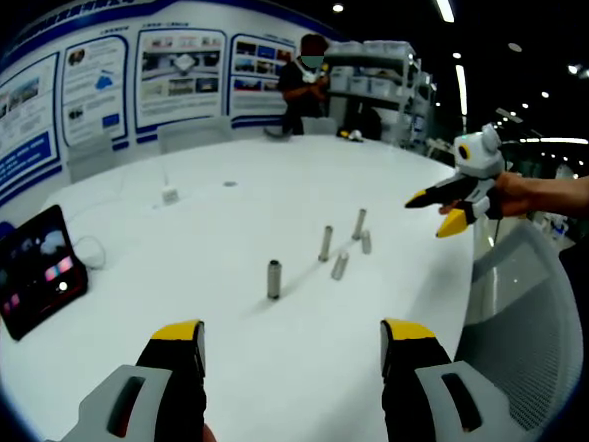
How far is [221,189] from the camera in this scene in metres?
0.511

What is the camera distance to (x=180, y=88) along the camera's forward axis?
1529 millimetres

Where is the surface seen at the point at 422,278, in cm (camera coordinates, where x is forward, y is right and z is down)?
(28.9, 20.7, 9.2)

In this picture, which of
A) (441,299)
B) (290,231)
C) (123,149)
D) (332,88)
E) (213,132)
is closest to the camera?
(441,299)

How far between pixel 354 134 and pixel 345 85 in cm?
147.0

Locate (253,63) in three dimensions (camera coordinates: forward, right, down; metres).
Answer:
(1.900, -0.453, -1.797)

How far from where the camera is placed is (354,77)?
2.191 meters

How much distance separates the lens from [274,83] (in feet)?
7.298

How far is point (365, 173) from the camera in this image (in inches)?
29.23

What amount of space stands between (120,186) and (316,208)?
2.018ft

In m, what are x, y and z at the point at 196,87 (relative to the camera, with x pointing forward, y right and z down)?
(1.640, -0.961, -1.332)

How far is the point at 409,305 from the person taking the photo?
244 mm

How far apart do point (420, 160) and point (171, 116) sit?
216.8cm

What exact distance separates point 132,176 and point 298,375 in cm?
78.9

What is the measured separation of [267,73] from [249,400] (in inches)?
108.53

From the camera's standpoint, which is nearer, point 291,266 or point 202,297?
point 202,297

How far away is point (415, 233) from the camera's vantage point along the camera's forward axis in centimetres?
40.9

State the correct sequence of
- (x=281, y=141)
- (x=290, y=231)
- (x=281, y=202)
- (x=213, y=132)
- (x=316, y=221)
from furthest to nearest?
(x=281, y=141) → (x=213, y=132) → (x=281, y=202) → (x=316, y=221) → (x=290, y=231)

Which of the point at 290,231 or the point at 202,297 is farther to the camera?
the point at 290,231

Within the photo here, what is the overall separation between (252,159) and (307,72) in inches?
40.84

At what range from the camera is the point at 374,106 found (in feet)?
8.224

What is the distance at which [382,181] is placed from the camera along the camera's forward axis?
2.263ft

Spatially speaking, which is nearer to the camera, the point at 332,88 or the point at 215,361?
the point at 215,361
